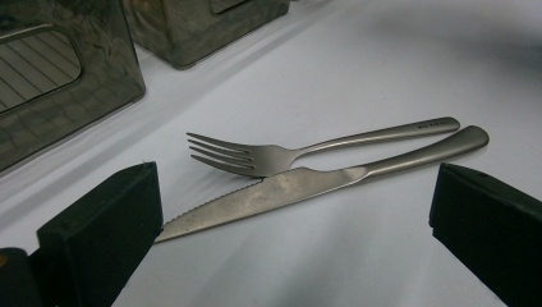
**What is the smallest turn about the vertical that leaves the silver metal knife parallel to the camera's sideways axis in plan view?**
19 deg

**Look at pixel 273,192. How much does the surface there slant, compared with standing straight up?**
87 deg

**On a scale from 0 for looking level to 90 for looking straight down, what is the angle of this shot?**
51 deg

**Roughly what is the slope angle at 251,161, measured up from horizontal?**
10 deg

